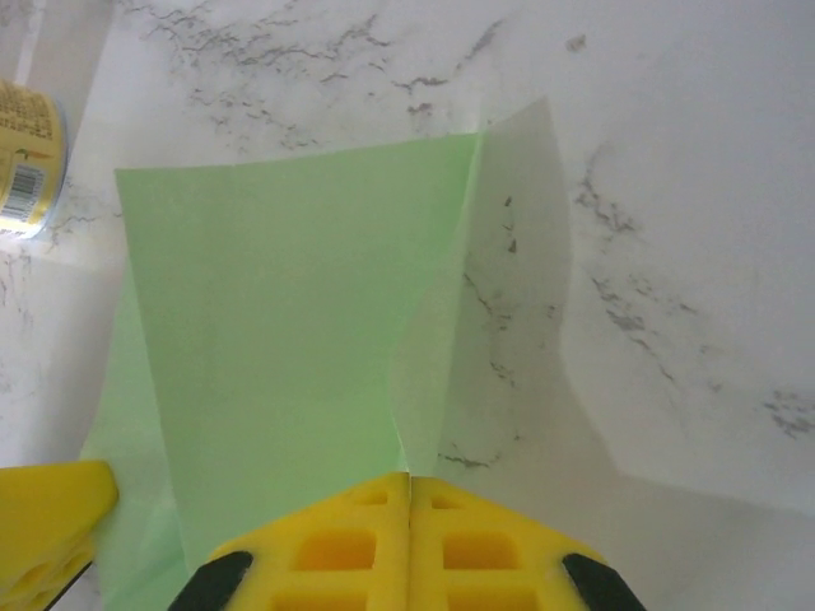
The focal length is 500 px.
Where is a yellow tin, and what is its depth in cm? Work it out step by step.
Pixel: (32, 121)
Opposite edges: (33, 92), (33, 234)
Size in the image = 234 − 92 = 142 px
Physical size ≈ 6.7 cm
Depth = focal length × physical size ÷ size in the image = 500 × 6.7 ÷ 142 = 23.6 cm
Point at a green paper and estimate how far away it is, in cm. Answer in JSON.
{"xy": [298, 280], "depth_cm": 13.6}
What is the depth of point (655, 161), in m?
0.096
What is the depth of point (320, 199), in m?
0.136
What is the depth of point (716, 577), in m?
0.086
